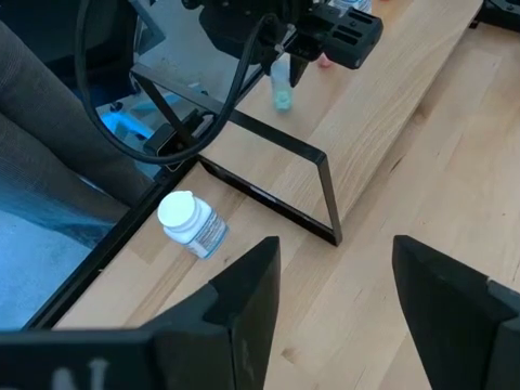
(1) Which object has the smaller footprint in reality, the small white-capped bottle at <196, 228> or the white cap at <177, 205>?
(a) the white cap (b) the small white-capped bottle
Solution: (a)
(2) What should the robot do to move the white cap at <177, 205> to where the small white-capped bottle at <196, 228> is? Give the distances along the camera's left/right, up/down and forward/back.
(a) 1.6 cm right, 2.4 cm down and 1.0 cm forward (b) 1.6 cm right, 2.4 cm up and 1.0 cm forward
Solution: (a)
